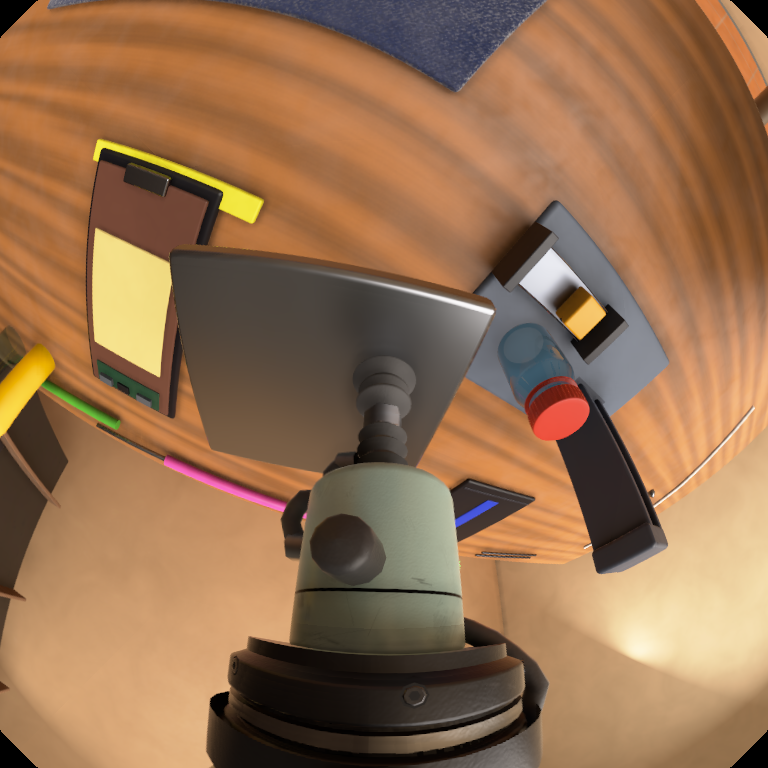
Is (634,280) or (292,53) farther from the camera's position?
(634,280)

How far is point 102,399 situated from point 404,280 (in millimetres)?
483

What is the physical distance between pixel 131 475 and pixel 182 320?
197.1cm

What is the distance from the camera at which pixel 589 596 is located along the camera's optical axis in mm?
1560

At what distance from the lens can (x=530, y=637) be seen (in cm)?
174.2

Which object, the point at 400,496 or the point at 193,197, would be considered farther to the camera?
the point at 193,197

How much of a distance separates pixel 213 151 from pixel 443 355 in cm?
21.4

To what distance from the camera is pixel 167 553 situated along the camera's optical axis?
1232 mm

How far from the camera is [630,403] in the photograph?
0.311 m

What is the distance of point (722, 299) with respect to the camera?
0.654 ft

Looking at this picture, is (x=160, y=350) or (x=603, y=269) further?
(x=160, y=350)

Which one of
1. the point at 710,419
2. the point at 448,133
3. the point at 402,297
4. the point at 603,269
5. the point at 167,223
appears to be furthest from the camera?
the point at 710,419

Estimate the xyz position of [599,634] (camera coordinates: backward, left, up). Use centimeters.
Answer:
(-130.4, -151.8, -176.5)

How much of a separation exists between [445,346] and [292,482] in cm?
38.6

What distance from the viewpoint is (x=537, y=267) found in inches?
7.81

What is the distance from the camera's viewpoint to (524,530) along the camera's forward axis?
22.20 inches

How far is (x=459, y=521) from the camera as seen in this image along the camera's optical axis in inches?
19.24

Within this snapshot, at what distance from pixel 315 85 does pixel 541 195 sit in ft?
0.563

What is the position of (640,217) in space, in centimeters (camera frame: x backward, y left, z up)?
(-17.0, -21.3, 13.8)

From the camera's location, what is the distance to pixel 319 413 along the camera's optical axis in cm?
13.6

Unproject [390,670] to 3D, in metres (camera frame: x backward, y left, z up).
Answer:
(-0.032, -0.001, -0.041)

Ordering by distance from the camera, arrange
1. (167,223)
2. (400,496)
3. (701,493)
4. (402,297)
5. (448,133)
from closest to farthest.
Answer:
1. (400,496)
2. (402,297)
3. (448,133)
4. (167,223)
5. (701,493)

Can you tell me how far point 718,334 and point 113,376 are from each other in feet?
2.492
